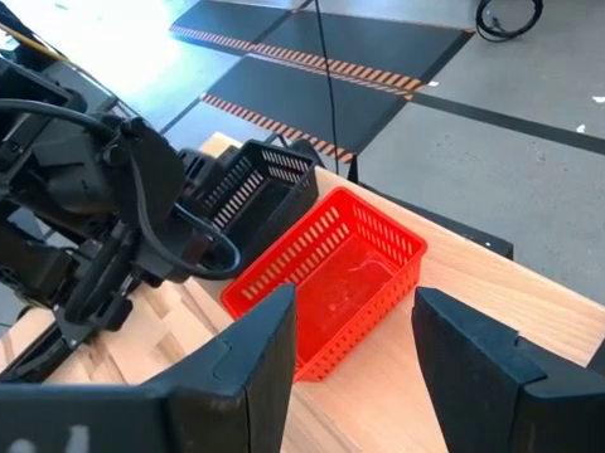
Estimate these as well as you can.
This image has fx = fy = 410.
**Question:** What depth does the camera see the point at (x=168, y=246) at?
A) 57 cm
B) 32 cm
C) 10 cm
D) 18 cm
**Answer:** B

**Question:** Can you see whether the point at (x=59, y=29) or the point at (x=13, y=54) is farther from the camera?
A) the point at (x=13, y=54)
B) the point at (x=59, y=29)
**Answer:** B

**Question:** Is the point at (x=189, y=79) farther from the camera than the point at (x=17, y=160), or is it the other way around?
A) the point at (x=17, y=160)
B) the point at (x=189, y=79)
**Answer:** B

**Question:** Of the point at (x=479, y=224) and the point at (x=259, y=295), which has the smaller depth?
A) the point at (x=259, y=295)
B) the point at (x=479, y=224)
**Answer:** A

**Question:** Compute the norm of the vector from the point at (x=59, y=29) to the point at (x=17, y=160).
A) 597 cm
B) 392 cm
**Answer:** B

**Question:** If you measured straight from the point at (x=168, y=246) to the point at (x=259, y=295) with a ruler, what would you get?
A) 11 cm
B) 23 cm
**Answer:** A

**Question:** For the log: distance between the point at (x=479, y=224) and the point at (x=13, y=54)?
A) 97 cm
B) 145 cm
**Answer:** B

